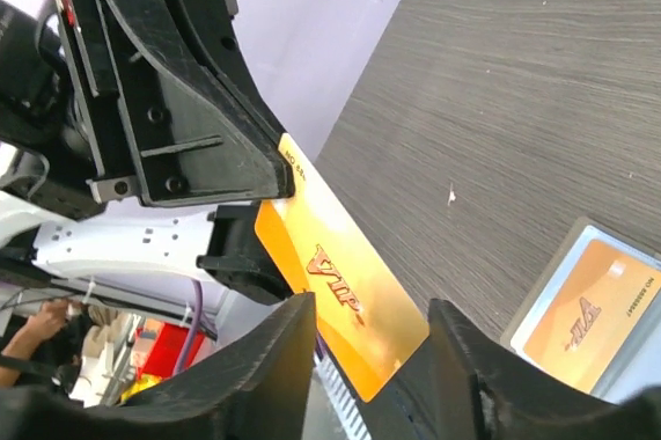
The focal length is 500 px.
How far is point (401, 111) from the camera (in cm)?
57.7
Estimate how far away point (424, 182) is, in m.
0.496
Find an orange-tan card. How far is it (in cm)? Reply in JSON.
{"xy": [610, 288], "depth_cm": 29.1}
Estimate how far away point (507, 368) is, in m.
0.090
